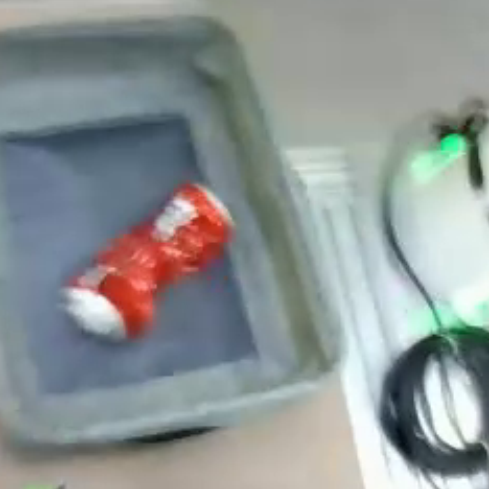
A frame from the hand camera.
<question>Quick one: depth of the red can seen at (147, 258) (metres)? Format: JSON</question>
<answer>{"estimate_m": 0.510}</answer>
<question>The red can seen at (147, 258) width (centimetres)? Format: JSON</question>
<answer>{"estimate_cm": 4.7}</answer>
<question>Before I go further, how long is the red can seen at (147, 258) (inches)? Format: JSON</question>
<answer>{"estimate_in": 4.9}</answer>
